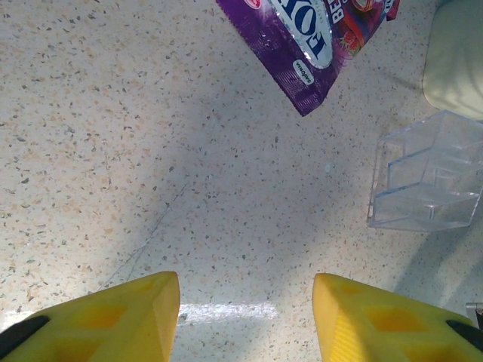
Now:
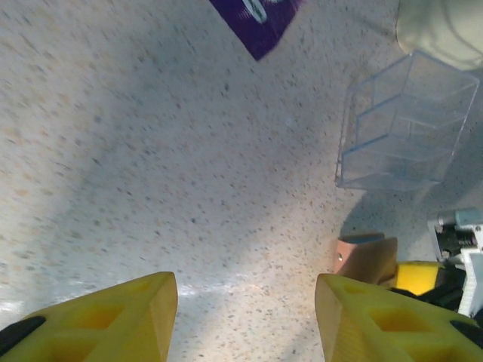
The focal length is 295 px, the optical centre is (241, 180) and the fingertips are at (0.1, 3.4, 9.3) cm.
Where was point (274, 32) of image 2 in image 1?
[319, 92]
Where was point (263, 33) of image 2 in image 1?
[309, 93]
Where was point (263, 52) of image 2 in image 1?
[308, 109]
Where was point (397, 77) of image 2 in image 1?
[427, 132]
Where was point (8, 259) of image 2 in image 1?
[93, 288]
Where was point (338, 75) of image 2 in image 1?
[371, 125]
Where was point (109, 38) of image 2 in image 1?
[185, 101]
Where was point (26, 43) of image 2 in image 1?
[121, 107]
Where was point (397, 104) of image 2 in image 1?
[427, 156]
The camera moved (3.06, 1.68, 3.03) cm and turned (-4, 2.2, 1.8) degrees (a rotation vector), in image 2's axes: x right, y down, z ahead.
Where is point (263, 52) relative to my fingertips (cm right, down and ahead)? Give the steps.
Same point in image 1: (308, 109)
Lens distortion: small
Without the rotation = (308, 109) rotated by (4, -2.2, -1.8) degrees = (295, 86)
Disparity in y = 86 − 52 = 34 px
Pixels from centre = 86 − 180 = -94 px
Depth = (focal length × move down − pixels from centre × move ahead) / disparity = (295 × 1.68 − (-94) × 3.03) / 34 = (495.6 − (-284.82)) / 34 = 780.42 / 34 = 23.0 cm
Right of the camera = (x − centre x) × depth / focal length = (263 − 241) × 23.0 / 295 = 1.7 cm
Down from the camera = (y − centre y) × depth / focal length = (52 − 180) × 23.0 / 295 = -10.0 cm
From the fingertips = (right, down, depth) − fingertips = (1.7, -10.0, 23.0) − (0.1, 3.4, 9.3) = (1.6, -13.4, 13.7) cm
Is that point where the fingertips would close? no
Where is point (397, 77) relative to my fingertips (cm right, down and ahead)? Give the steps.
Same point in image 1: (427, 132)
Lens distortion: small
Without the rotation = (427, 132) rotated by (4, -2.2, -1.8) degrees = (412, 106)
Disparity in y = 106 − 77 = 29 px
Pixels from centre = 106 − 180 = -74 px
Depth = (focal length × move down − pixels from centre × move ahead) / disparity = (295 × 1.68 − (-74) × 3.03) / 29 = (495.6 − (-224.22)) / 29 = 719.82 / 29 = 24.8 cm
Right of the camera ≈ 13.3 cm
Down from the camera ≈ -8.8 cm
From the fingertips = (right, down, depth) − fingertips = (13.3, -8.8, 24.8) − (0.1, 3.4, 9.3) = (13.2, -12.2, 15.5) cm
Is that point where the fingertips would close? no
